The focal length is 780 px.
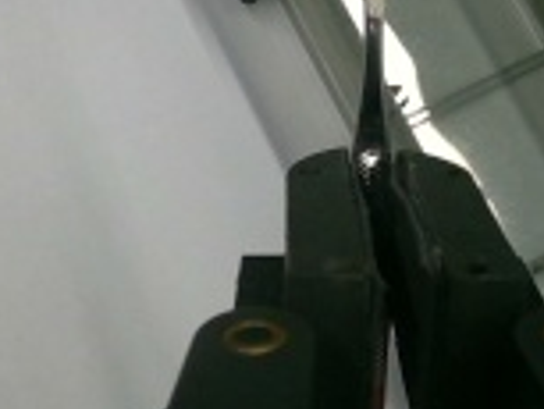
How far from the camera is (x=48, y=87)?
0.641ft

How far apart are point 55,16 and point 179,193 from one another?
5.7 centimetres

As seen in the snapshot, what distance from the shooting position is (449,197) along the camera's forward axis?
3.60 inches

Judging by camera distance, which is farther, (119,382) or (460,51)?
(460,51)

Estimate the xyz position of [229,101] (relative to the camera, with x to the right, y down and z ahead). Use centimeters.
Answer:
(-1.1, -2.7, 19.9)

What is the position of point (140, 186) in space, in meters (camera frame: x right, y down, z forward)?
(-0.032, -0.005, 0.193)

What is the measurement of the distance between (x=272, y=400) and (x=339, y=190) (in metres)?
0.038

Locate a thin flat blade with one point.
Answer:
(375, 80)

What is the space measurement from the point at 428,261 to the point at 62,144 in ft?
0.439

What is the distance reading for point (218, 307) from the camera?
0.189 meters

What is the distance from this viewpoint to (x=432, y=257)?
79 mm

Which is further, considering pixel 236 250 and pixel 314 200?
pixel 236 250

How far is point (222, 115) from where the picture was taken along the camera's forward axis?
0.649 ft

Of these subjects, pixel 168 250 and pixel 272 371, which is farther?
pixel 168 250

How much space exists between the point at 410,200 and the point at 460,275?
0.063ft

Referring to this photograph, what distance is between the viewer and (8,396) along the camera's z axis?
18.1 cm

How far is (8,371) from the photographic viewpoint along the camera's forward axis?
0.182m

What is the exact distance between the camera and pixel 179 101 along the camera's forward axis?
198mm
